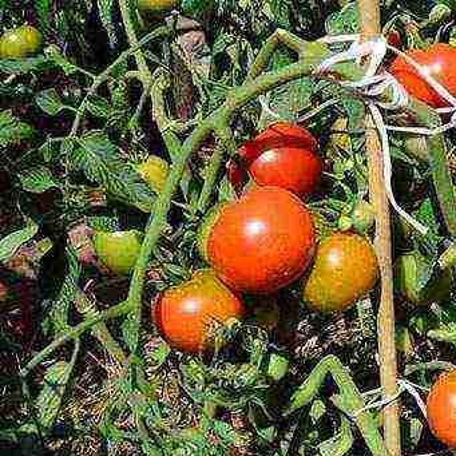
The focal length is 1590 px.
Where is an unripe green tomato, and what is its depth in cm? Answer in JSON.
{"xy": [411, 281], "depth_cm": 116.8}
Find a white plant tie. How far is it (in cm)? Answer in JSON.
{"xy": [379, 100], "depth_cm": 103.4}
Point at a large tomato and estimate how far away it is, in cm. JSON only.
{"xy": [262, 241], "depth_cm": 100.1}
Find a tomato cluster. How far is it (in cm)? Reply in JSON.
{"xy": [262, 242], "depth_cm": 100.1}
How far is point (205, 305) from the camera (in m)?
1.051
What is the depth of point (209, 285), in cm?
106.4
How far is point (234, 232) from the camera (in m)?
1.011
